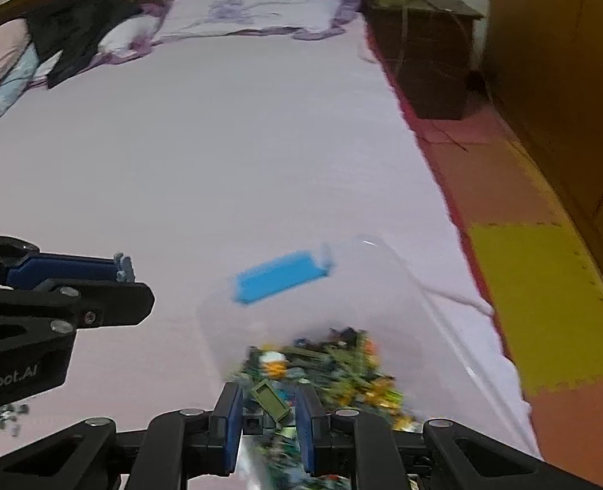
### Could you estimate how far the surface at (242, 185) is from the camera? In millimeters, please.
709 mm

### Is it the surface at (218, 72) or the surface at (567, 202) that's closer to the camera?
the surface at (218, 72)

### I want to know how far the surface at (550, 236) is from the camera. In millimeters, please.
1276 mm

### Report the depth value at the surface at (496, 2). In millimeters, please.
1626 mm

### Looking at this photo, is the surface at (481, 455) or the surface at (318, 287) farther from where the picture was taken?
the surface at (318, 287)

